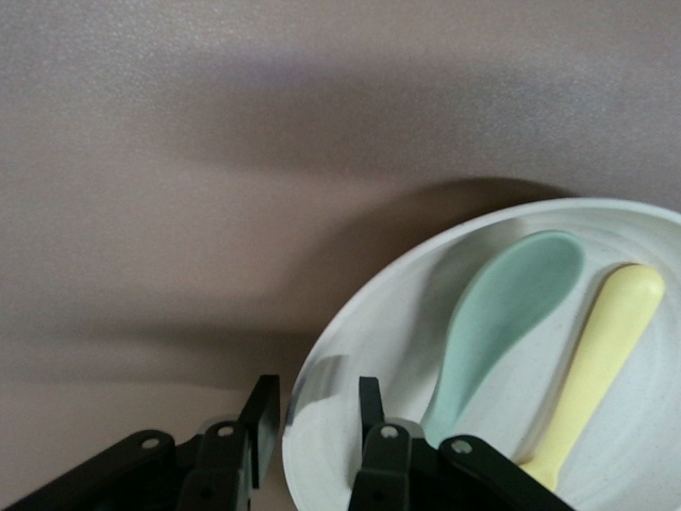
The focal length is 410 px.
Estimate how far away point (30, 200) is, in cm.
13.4
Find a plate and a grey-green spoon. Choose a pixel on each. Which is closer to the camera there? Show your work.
Plate: at (386, 335), depth ≈ 16.7 cm
Grey-green spoon: at (526, 281), depth ≈ 14.7 cm
Compare the depths: 14.7 < 16.7
Answer: grey-green spoon
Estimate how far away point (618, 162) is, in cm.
15.3
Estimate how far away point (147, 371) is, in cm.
16.4
